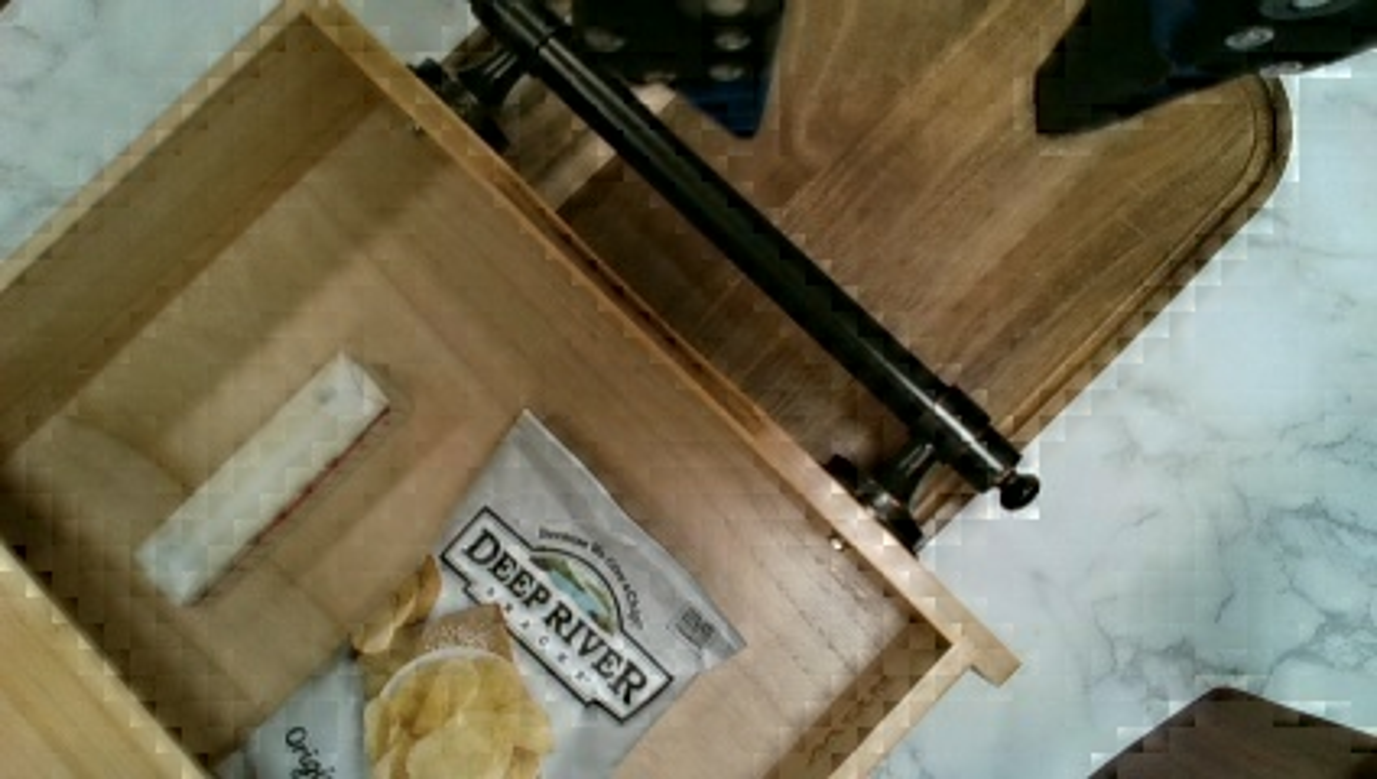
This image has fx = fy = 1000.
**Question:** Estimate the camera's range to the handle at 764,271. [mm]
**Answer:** 382 mm

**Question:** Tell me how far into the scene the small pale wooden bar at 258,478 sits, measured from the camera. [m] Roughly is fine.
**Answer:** 0.40 m

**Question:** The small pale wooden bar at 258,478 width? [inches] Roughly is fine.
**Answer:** 1 in

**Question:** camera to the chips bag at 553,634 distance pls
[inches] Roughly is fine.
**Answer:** 15 in

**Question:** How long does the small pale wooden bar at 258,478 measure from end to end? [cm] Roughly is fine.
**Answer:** 12 cm

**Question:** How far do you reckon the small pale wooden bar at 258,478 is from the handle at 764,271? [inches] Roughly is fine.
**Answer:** 9 in

